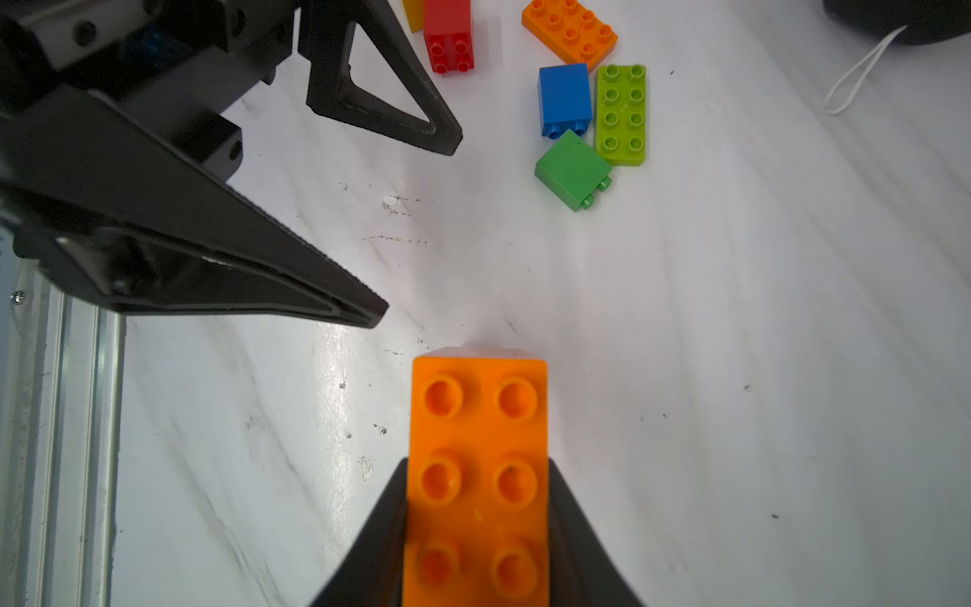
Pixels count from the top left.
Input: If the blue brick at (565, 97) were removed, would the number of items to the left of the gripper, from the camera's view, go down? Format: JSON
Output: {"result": "no"}
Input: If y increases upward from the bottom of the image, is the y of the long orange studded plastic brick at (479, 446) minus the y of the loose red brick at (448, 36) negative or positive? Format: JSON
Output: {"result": "negative"}
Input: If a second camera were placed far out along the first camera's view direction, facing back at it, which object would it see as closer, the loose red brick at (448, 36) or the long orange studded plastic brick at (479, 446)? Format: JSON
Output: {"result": "the loose red brick"}
